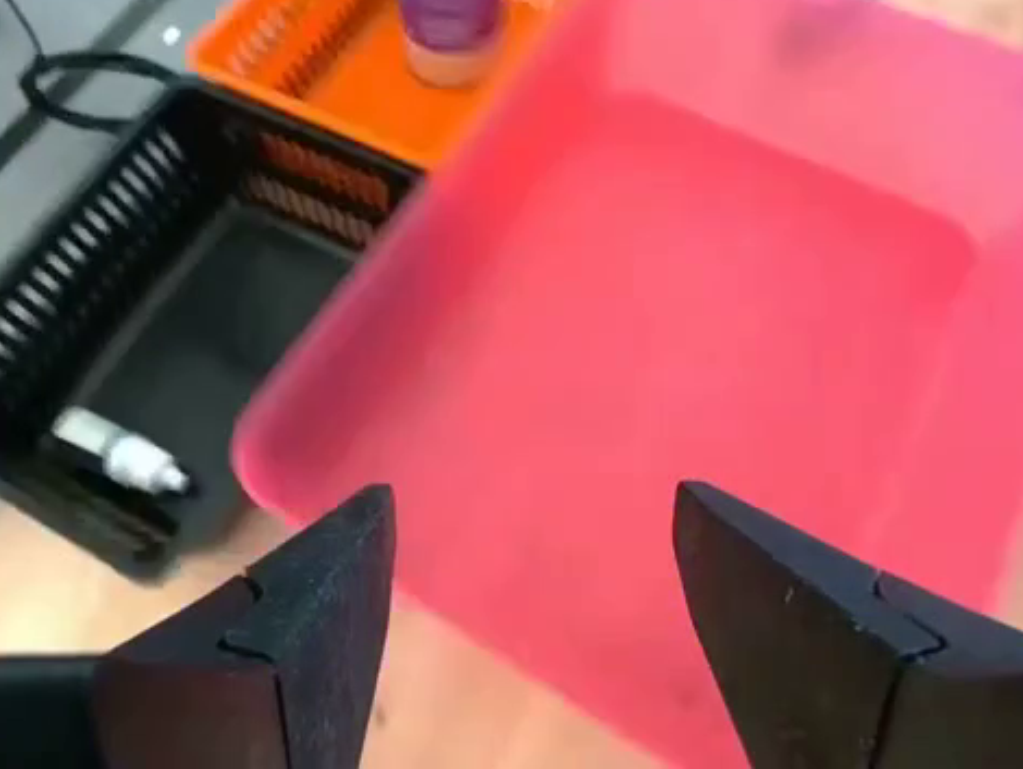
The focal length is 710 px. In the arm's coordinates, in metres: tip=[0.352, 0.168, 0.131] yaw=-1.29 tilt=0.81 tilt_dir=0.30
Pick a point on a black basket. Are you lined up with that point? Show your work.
Black basket: at (138, 319)
Spot straight below the gripper: (510, 624)
Error right in the image ≈ -0.142 m
Error up in the image ≈ 0.114 m
Image right, in the arm's axes = (cos(yaw), sin(yaw)) = (cos(-1.29), sin(-1.29)) = (0.277, -0.961)
Image up, in the arm's axes = (-sin(yaw), cos(yaw)) = (0.961, 0.277)
Move = error right * image right + error up * image up = -0.142 * (0.277, -0.961) + 0.114 * (0.961, 0.277) = (0.070, 0.168) m
Target = tip + move = (0.352, 0.168) + (0.070, 0.168) = (0.422, 0.336) m
Length of the move = sqrt(0.070^2 + 0.168^2) = 0.182 m
Lined up (within 0.02 m)? 0.182 >= 0.02, so no
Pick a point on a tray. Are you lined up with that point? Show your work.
Tray: at (732, 277)
Spot straight below the gripper: (510, 624)
Error right in the image ≈ 0.091 m
Error up in the image ≈ 0.128 m
Image right, in the arm's axes = (cos(yaw), sin(yaw)) = (cos(-1.29), sin(-1.29)) = (0.277, -0.961)
Image up, in the arm's axes = (-sin(yaw), cos(yaw)) = (0.961, 0.277)
Move = error right * image right + error up * image up = 0.091 * (0.277, -0.961) + 0.128 * (0.961, 0.277) = (0.148, -0.052) m
Target = tip + move = (0.352, 0.168) + (0.148, -0.052) = (0.500, 0.116) m
Length of the move = sqrt(0.148^2 + (-0.052)^2) = 0.157 m
Lined up (within 0.02 m)? 0.157 >= 0.02, so no
